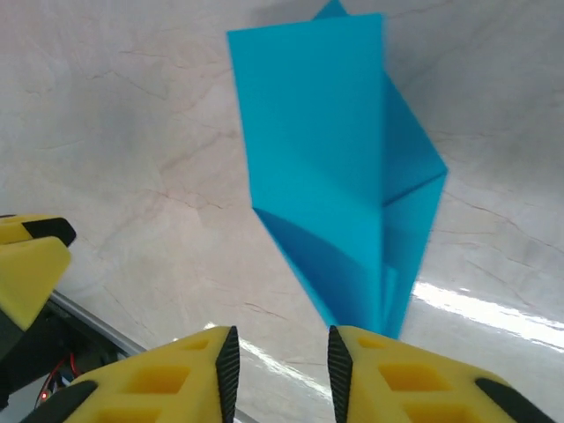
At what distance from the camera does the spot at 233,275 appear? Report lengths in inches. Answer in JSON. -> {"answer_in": 9.2}
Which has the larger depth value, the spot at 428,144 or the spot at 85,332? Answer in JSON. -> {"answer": "spot at 85,332"}
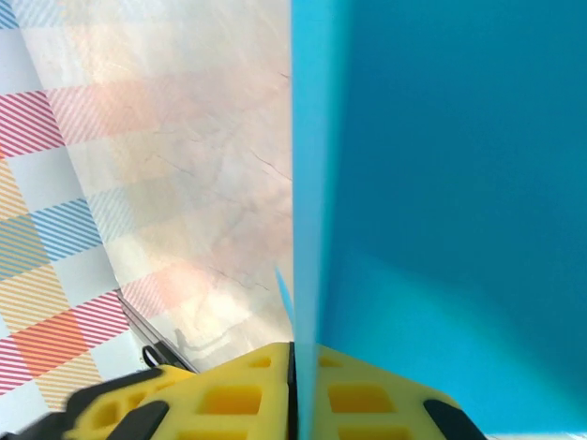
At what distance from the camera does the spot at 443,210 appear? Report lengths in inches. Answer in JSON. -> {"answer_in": 3.9}
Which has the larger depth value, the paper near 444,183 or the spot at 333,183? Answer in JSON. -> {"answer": "spot at 333,183"}
